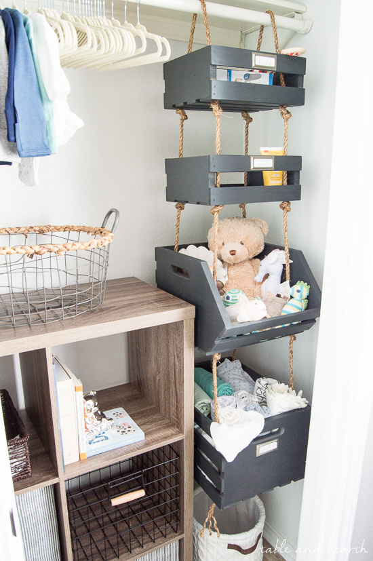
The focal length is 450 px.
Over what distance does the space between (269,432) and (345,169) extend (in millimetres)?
796

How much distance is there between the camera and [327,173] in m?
1.40

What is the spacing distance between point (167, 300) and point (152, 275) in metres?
0.37

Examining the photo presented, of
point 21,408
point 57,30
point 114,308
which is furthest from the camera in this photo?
point 21,408

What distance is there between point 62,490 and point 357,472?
798 millimetres

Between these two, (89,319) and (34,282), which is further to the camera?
(34,282)

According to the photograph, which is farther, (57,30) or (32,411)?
(32,411)

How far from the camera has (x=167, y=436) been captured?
4.40 ft

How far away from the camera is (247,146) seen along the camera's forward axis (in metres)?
1.62

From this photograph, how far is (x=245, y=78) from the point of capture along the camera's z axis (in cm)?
122

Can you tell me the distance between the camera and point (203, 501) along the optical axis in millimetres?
1769

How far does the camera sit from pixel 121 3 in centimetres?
130

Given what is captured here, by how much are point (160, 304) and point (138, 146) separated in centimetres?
61

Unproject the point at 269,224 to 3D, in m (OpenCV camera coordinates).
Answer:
(0.32, -0.21, 1.69)

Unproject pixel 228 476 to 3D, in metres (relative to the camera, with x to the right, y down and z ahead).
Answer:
(0.12, 0.56, 1.27)

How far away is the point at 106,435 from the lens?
1317 mm

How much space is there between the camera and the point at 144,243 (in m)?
1.63

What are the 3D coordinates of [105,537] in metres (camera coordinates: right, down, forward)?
(-0.25, 0.81, 1.40)

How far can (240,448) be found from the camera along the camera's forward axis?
124 cm

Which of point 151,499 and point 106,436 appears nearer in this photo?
point 106,436

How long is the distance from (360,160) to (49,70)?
70 centimetres

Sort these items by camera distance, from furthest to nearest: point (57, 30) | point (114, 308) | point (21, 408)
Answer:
point (21, 408) → point (114, 308) → point (57, 30)

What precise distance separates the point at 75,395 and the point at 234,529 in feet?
3.30
